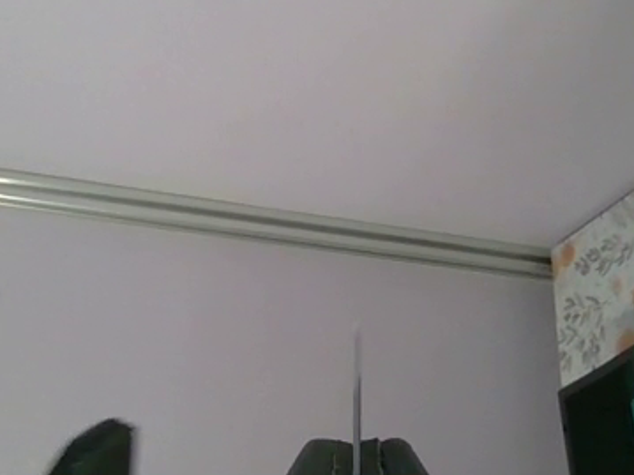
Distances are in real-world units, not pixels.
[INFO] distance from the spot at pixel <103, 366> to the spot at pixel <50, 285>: 9.9cm
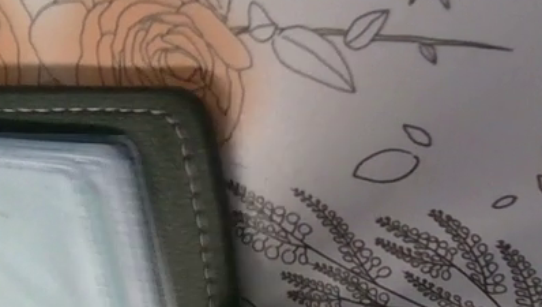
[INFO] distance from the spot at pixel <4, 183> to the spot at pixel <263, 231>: 4.1cm
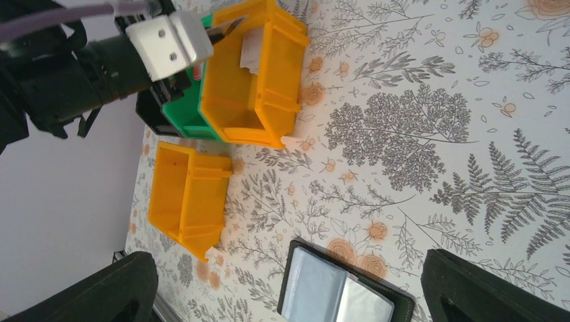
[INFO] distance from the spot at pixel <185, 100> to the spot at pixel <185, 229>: 22.7cm
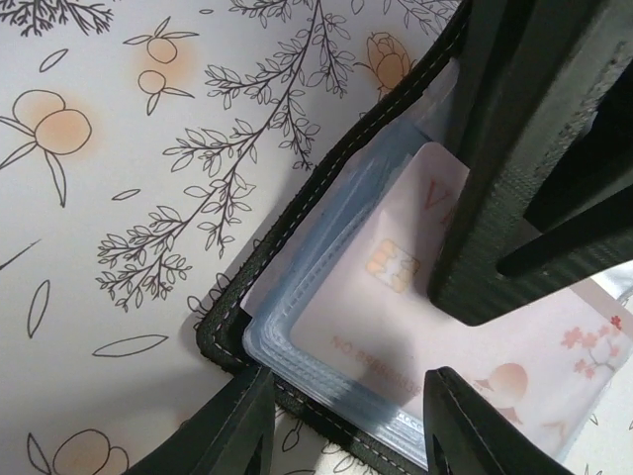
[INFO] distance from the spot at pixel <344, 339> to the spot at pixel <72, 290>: 5.7cm
